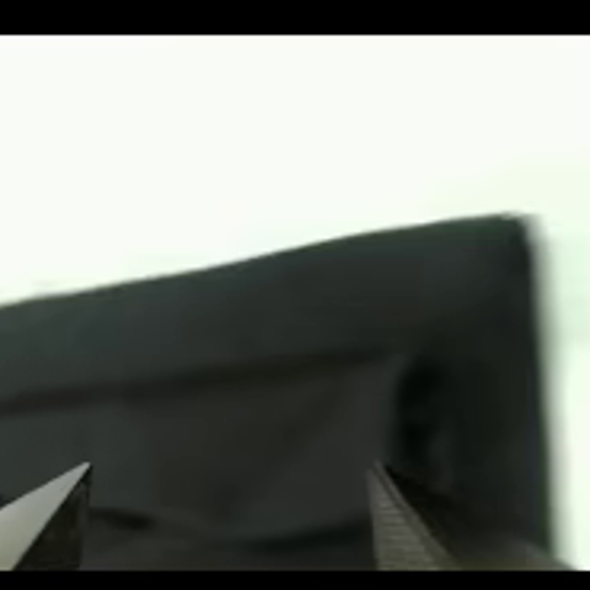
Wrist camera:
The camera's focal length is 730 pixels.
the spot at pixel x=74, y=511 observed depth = 6.7 inches
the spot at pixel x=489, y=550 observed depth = 5.6 inches
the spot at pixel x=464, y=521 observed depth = 6.2 inches
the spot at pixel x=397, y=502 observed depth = 6.8 inches
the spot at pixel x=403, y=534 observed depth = 6.6 inches
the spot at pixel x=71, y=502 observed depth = 6.5 inches
